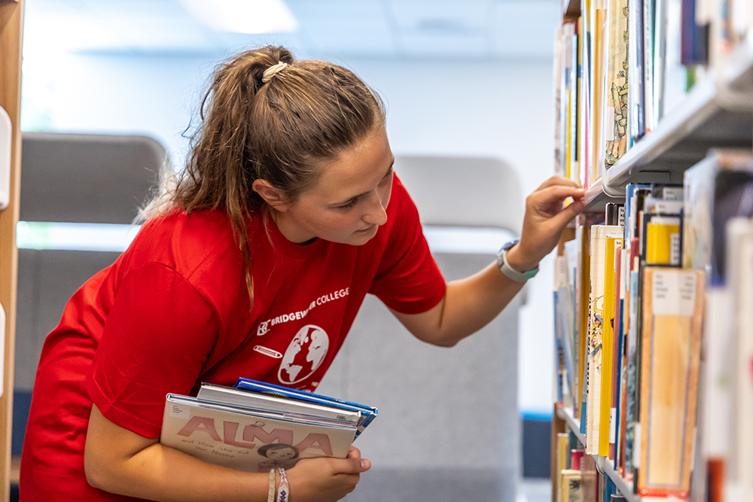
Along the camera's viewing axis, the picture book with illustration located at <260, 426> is 122cm out.
